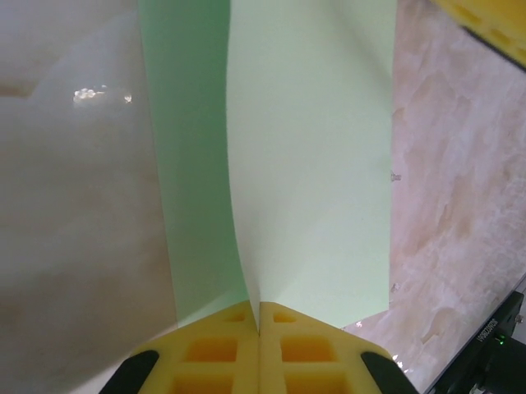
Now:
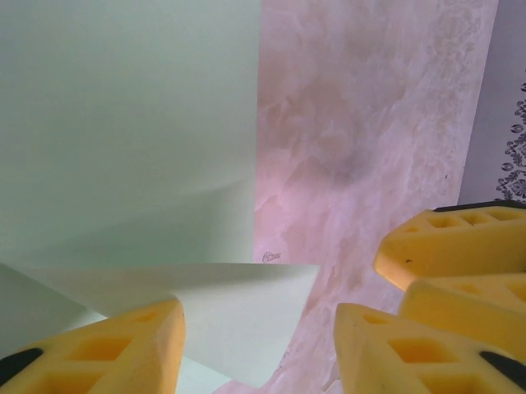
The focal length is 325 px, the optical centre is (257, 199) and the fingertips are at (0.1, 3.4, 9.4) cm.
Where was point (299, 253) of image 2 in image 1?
[417, 179]
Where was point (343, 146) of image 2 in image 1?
[469, 65]
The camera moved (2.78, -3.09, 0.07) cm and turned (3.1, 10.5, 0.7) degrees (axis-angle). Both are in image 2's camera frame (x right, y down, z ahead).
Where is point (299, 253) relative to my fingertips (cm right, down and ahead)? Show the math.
In image 1: (417, 179)
Lens distortion: small
With the camera's turn undone = (417, 179) rotated by (-3.1, -10.5, -0.7) degrees = (348, 196)
Parallax in y = 196 - 253 = -57 px
Pixels from centre = 196 - 199 = -3 px
Depth = (focal length · move down - pixels from centre · move ahead) / parallax = (325 · (-3.09) - (-3) · 0.07) / (-57) = (-1004.25 - (-0.21)) / (-57) = -1004.04 / (-57) = 17.6 cm
Right of the camera = (x - centre x) · depth / focal length = (299 - 257) · 17.6 / 325 = 2.3 cm
Down from the camera = (y - centre y) · depth / focal length = (253 - 199) · 17.6 / 325 = 2.9 cm
Offset = (right, down, depth) - fingertips = (2.3, 2.9, 17.6) - (0.1, 3.4, 9.4) = (2.2, -0.5, 8.2) cm
Would closing now pinch that exact spot? no
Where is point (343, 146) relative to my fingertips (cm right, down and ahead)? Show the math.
In image 1: (469, 65)
Lens distortion: small
With the camera's turn undone = (469, 65) rotated by (-3.1, -10.5, -0.7) degrees = (388, 94)
Parallax in y = 94 - 146 = -52 px
Pixels from centre = 94 - 199 = -105 px
Depth = (focal length · move down - pixels from centre · move ahead) / parallax = (325 · (-3.09) - (-105) · 0.07) / (-52) = (-1004.25 - (-7.35)) / (-52) = -996.9 / (-52) = 19.2 cm
Right of the camera = (x - centre x) · depth / focal length = (343 - 257) · 19.2 / 325 = 5.1 cm
Down from the camera = (y - centre y) · depth / focal length = (146 - 199) · 19.2 / 325 = -3.1 cm
Offset = (right, down, depth) - fingertips = (5.1, -3.1, 19.2) - (0.1, 3.4, 9.4) = (5.0, -6.5, 9.8) cm
Would closing now pinch that exact spot? no
